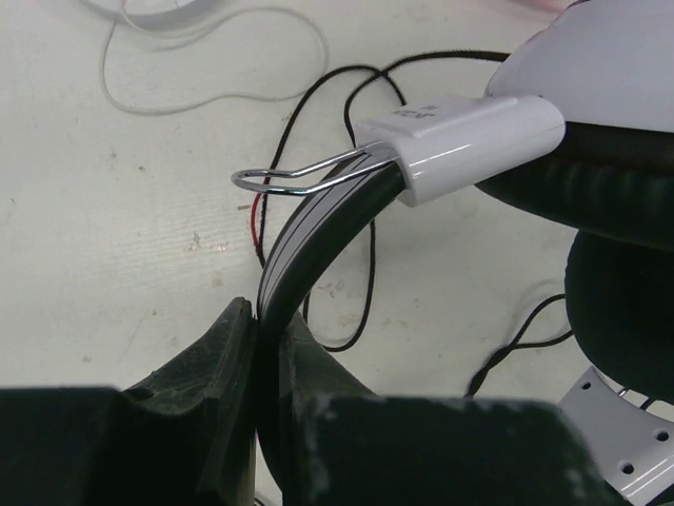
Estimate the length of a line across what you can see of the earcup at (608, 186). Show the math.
Actual size ≈ 2.3 cm
Endpoints: (604, 235), (615, 127)
Size in the image = √((615 - 604)² + (235 - 127)²) = 109 px
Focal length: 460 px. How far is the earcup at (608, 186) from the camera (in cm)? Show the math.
Distance = focal length · actual size / size in the image = 460 · 2.3 / 109 = 9.7 cm
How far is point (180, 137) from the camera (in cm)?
41.0
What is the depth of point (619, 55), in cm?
9.2
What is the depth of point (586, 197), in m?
0.10
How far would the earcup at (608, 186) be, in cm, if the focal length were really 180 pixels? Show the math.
Distance = focal length · actual size / size in the image = 180 · 2.3 / 109 = 3.8 cm
